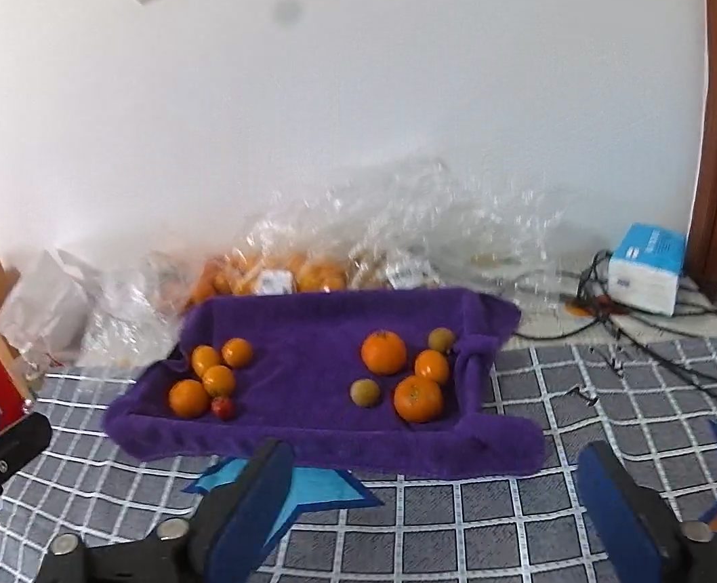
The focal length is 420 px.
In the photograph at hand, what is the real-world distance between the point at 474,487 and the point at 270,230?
43.0 centimetres

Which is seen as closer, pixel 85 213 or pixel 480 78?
pixel 480 78

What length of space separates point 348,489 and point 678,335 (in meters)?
0.386

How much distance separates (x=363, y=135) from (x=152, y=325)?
14.77 inches

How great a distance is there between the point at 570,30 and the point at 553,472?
52.8 cm

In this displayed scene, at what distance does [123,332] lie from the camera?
0.504 m

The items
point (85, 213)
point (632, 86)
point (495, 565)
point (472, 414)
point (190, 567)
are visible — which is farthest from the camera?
point (85, 213)

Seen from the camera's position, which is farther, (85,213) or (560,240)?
(85,213)

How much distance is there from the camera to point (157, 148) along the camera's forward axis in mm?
598

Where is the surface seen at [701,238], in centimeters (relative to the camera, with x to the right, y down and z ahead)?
(51.5, -9.7, 47.7)

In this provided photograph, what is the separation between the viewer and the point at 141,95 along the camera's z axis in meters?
0.555

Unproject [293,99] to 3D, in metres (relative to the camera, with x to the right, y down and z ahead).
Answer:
(-0.100, -0.267, 0.538)

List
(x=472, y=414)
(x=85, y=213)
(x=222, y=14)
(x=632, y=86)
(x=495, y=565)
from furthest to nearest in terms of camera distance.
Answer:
(x=85, y=213) > (x=222, y=14) > (x=632, y=86) > (x=472, y=414) > (x=495, y=565)

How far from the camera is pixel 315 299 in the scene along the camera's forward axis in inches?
19.14

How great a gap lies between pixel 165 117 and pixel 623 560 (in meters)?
0.712

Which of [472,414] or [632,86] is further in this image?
[632,86]

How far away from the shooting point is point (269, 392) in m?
0.399

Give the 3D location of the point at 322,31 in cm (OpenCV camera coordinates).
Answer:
(-6.4, -34.8, 48.4)

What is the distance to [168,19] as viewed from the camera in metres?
0.489

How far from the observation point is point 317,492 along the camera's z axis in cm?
30.0

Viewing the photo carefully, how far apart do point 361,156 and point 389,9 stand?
213mm

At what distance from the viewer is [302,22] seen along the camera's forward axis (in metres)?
0.480

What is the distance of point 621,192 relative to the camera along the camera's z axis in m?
0.513
